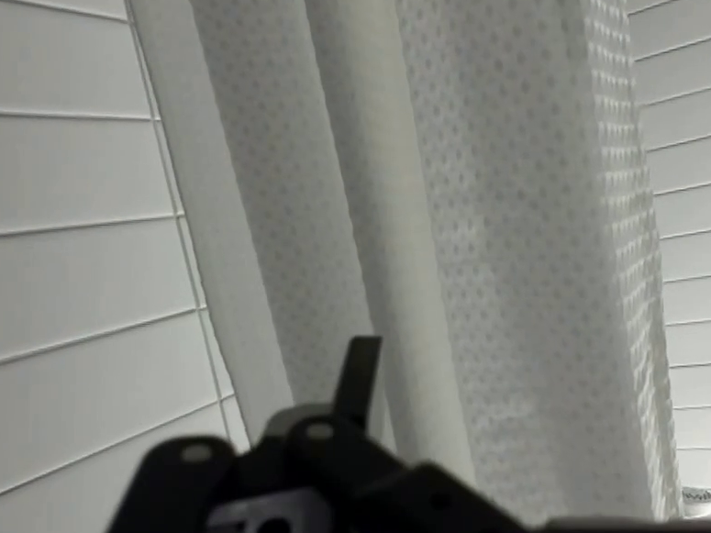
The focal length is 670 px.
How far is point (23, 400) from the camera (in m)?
0.411
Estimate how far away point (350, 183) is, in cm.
28.3
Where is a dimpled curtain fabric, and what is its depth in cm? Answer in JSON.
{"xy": [404, 85], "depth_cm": 27.8}
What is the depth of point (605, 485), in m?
0.260
